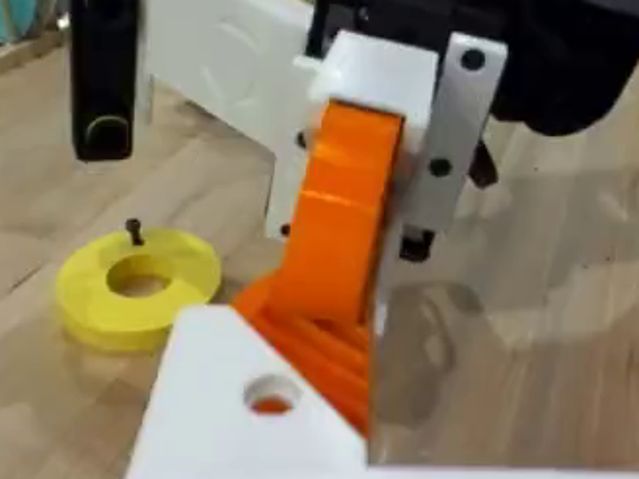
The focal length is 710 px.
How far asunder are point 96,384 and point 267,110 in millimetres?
174

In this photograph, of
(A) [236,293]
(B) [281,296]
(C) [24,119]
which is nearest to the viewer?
(B) [281,296]

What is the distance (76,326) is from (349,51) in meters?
0.242

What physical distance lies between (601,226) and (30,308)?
0.370 metres

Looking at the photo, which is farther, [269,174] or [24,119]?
[24,119]

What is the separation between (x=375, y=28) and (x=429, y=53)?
0.92 inches

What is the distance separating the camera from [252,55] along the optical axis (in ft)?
0.909

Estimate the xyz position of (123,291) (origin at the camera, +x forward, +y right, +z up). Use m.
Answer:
(0.415, -0.111, -0.029)

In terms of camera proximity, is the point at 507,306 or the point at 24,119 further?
the point at 24,119

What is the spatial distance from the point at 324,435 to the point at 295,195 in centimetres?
14.7

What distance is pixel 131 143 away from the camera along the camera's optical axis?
0.342 metres

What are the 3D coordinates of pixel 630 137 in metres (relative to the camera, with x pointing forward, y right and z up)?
(0.594, 0.268, 0.088)

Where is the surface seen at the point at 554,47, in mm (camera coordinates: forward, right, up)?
(296, 100, 82)

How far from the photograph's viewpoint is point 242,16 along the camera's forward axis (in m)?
0.273

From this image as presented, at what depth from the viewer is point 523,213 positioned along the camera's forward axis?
19.53 inches

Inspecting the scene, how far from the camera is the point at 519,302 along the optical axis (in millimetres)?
421

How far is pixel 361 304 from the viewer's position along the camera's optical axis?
16.9cm

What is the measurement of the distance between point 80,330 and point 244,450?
0.282 metres

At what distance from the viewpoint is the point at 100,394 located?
14.10 inches

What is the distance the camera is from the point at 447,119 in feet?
0.774

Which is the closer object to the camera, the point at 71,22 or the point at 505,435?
the point at 71,22

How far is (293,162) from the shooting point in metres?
0.258

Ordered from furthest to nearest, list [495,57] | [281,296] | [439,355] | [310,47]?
[439,355], [310,47], [495,57], [281,296]
